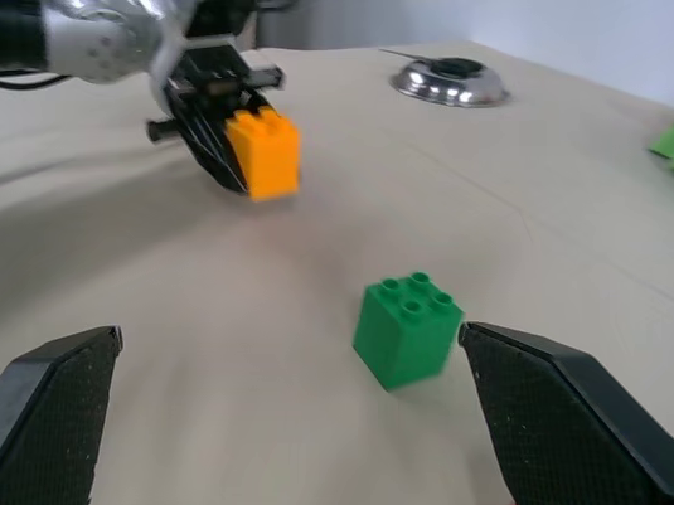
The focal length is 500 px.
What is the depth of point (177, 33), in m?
0.31
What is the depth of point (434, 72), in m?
0.58
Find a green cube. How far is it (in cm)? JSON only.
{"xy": [410, 320], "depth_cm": 20.4}
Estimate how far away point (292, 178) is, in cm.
32.6
